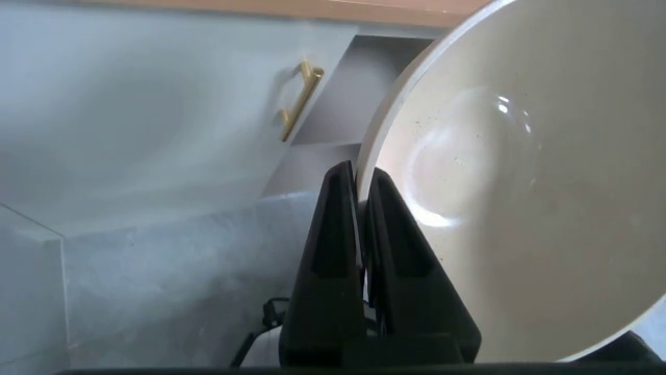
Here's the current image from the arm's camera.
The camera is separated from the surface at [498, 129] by 6.1 inches.
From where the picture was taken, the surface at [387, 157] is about 5.4 inches away.
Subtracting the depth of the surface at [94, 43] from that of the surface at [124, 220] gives 17.1 inches.
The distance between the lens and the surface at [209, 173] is 21.7 inches.
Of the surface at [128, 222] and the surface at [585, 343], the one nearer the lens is the surface at [585, 343].
